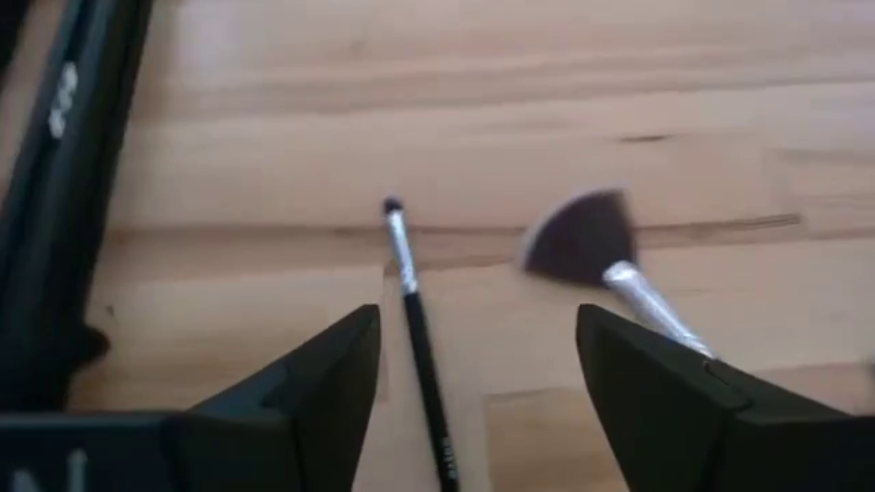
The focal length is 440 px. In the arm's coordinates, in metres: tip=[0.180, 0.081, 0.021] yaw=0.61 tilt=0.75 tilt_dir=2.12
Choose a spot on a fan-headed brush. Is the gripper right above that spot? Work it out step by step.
Fan-headed brush: pixel (600, 260)
Where the gripper would land: (467, 352)
Error right in the image ≈ 0.048 m
Error up in the image ≈ 0.031 m
Image right, in the arm's axes = (cos(yaw), sin(yaw)) = (cos(0.61), sin(0.61)) = (0.820, 0.573)
Image up, in the arm's axes = (-sin(yaw), cos(yaw)) = (-0.573, 0.820)
Move = error right · image right + error up · image up = 0.048 · (0.820, 0.573) + 0.031 · (-0.573, 0.820) = (0.022, 0.053) m
Goal = tip + move = (0.180, 0.081) + (0.022, 0.053) = (0.202, 0.134) m
Distance to move = √(0.022² + 0.053²) = 0.057 m
Lined up (within 0.02 m)? 0.057 ≥ 0.02, so no
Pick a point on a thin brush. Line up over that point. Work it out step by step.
Thin brush: pixel (416, 340)
Where the gripper would land: (467, 352)
Error right in the image ≈ -0.016 m
Error up in the image ≈ 0.004 m
Image right, in the arm's axes = (cos(yaw), sin(yaw)) = (cos(0.61), sin(0.61)) = (0.820, 0.573)
Image up, in the arm's axes = (-sin(yaw), cos(yaw)) = (-0.573, 0.820)
Move = error right · image right + error up · image up = -0.016 · (0.820, 0.573) + 0.004 · (-0.573, 0.820) = (-0.015, -0.006) m
Goal = tip + move = (0.180, 0.081) + (-0.015, -0.006) = (0.165, 0.075) m
Distance to move = √((-0.015)² + (-0.006)²) = 0.016 m
Lined up already (within 0.02 m)? 0.016 < 0.02, so yes
